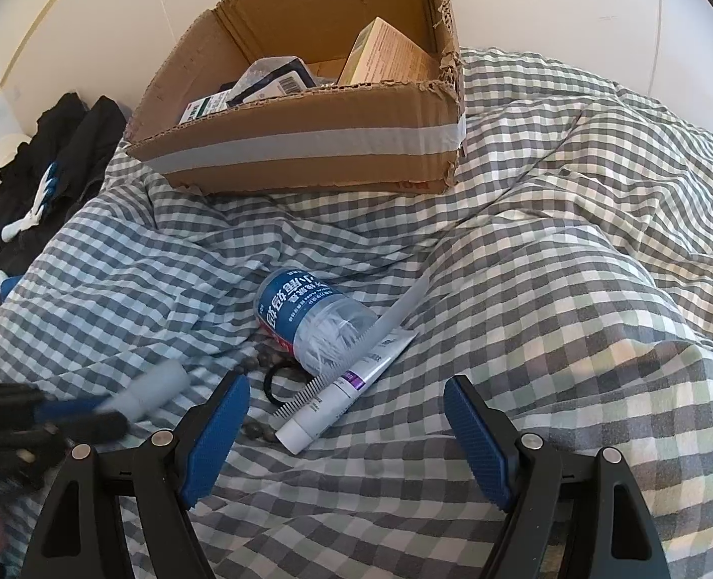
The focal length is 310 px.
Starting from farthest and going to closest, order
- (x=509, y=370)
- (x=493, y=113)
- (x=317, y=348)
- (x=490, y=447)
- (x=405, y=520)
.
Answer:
1. (x=493, y=113)
2. (x=317, y=348)
3. (x=509, y=370)
4. (x=405, y=520)
5. (x=490, y=447)

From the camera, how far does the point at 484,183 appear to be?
0.24 m

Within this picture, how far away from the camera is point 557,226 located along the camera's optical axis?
18.6cm

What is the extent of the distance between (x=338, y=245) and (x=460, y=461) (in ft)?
0.72

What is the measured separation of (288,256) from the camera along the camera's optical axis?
27.3cm

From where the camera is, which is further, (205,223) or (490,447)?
(205,223)

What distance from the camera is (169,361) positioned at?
18.1 centimetres

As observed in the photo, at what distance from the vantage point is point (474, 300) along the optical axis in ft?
0.58

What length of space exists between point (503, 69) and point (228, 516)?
45.1 centimetres

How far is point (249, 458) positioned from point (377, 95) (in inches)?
9.08

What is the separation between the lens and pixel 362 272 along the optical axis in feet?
0.88

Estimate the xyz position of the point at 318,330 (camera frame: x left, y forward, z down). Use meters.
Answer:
(0.025, 0.202, 0.027)

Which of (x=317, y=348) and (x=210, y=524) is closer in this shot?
(x=210, y=524)

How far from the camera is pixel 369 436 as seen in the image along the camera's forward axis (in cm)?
16.3

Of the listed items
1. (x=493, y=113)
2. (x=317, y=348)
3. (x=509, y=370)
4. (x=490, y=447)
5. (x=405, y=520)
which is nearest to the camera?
(x=490, y=447)

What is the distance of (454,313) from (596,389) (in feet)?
0.34

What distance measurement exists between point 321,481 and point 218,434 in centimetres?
7.7

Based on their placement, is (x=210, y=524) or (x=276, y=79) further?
(x=276, y=79)

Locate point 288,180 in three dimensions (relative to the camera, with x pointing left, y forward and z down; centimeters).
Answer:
(5.6, 23.8, -9.0)

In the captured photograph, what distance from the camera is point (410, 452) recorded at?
117 millimetres

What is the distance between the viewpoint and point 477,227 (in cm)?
22.7

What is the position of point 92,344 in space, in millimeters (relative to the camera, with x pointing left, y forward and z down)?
(206, 171, 43)

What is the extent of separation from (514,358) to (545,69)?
0.35 metres
